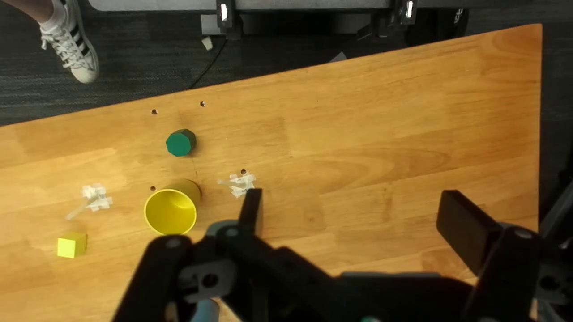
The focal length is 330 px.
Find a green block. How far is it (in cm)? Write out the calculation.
Location: (181, 141)
Edges: (170, 152), (191, 132)
Apparent size = sqrt((191 - 170)^2 + (152 - 132)^2) = 29 px
True size: about 4.6 cm
Distance from the camera = focal length * true size / apparent size = 330 * 4.6 / 29 = 52.3 cm
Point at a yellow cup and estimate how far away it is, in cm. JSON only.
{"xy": [170, 209], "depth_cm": 55.7}
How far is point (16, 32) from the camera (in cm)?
115.4
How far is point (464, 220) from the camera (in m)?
0.137
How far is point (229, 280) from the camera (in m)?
0.116
